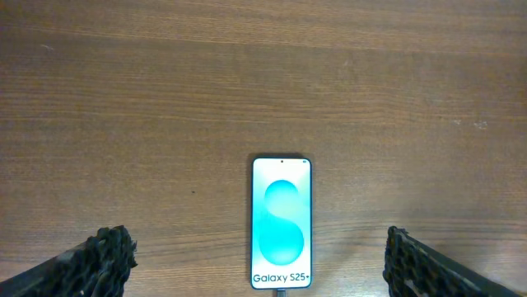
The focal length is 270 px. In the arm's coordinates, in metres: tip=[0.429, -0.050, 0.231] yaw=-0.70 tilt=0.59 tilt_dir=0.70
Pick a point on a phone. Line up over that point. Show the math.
Phone: pixel (282, 188)
Spot straight below the gripper: (240, 200)
Error right in the image ≈ 0.052 m
Error up in the image ≈ 0.015 m
Image right, in the arm's axes = (cos(yaw), sin(yaw)) = (cos(-0.70), sin(-0.70)) = (0.765, -0.644)
Image up, in the arm's axes = (-sin(yaw), cos(yaw)) = (0.644, 0.765)
Move = error right × image right + error up × image up = 0.052 × (0.765, -0.644) + 0.015 × (0.644, 0.765) = (0.049, -0.022) m
Goal = tip + move = (0.429, -0.050) + (0.049, -0.022) = (0.478, -0.072) m
Length of the move = √(0.049² + (-0.022)²) = 0.054 m
Lined up before moving (within 0.02 m)? 0.054 ≥ 0.02, so no
